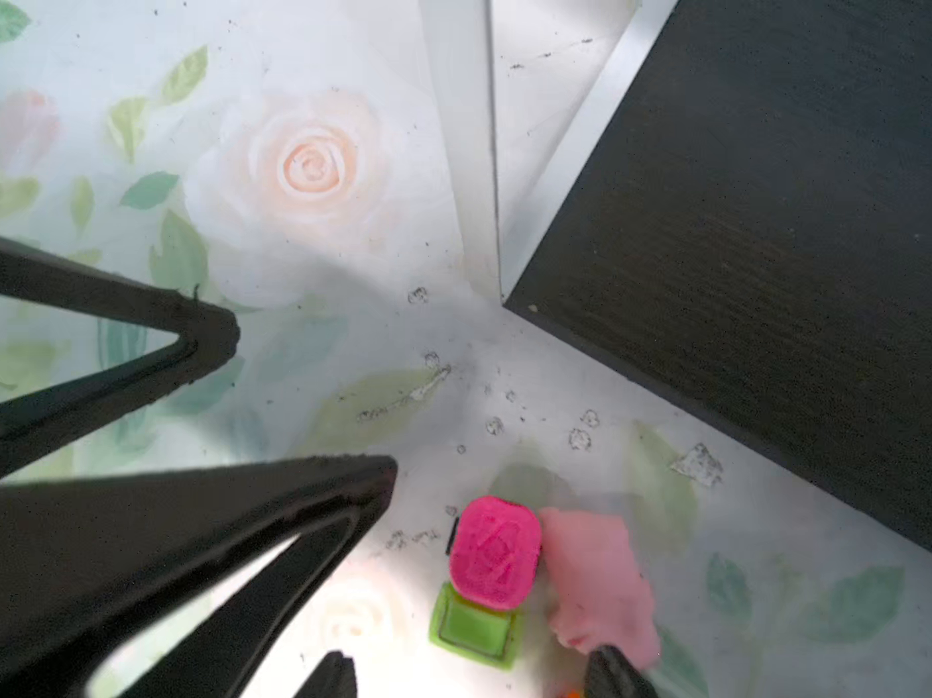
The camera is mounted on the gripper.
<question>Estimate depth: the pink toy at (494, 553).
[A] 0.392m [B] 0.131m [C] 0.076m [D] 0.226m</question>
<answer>B</answer>
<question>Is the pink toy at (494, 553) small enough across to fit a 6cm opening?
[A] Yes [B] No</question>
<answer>A</answer>
